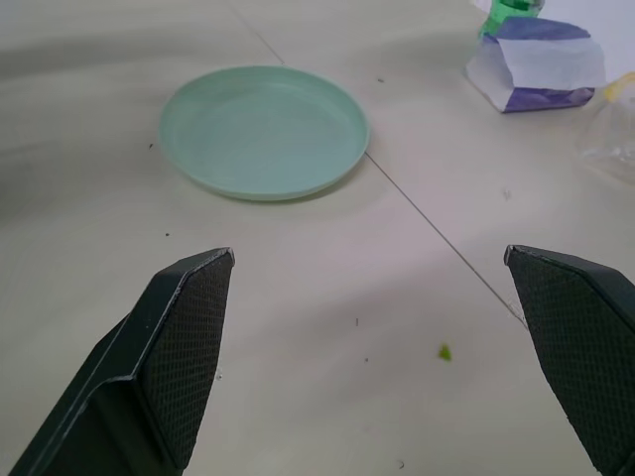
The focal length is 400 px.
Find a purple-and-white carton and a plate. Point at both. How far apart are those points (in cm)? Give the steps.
Purple-and-white carton: pixel (535, 64), depth ≈ 44.0 cm
Plate: pixel (264, 129), depth ≈ 38.6 cm
Offset in the image plane ≈ 30.9 cm
Depth offset = 44.0 - 38.6 = 5.4 cm
Total distance = √(offset in the image plane² + depth offset²) = √(30.9² + 5.4²) = 31.4 cm
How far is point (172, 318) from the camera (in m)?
0.067
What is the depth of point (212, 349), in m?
0.088
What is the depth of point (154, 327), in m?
0.063
